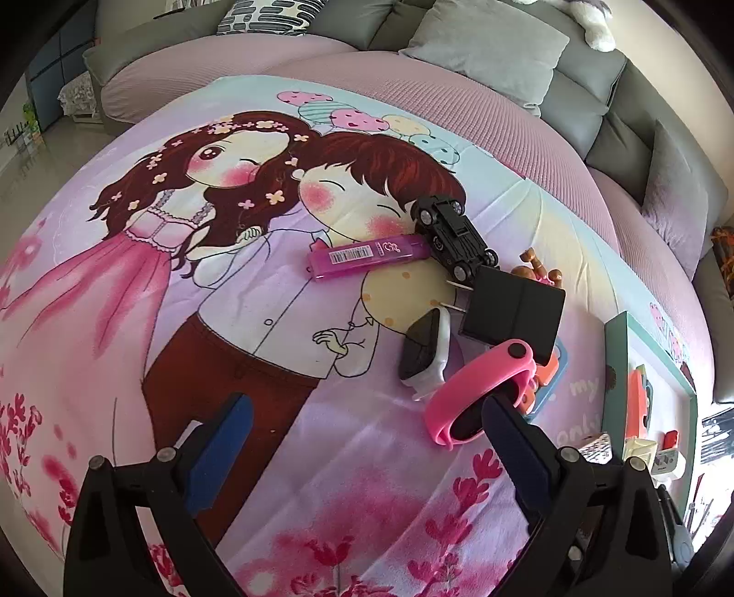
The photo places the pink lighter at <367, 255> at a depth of 17.0 cm.
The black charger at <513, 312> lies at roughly 12.6 cm from the camera.
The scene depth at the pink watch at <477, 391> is 10.7 cm.
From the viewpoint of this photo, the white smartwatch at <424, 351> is 13.8 cm away.
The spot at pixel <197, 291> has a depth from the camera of 14.3 cm.
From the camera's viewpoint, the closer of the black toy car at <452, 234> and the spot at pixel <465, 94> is the black toy car at <452, 234>.
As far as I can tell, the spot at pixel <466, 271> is 16.5 cm from the camera.
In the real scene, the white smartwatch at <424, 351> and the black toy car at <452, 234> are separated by 8.7 cm, point to point.
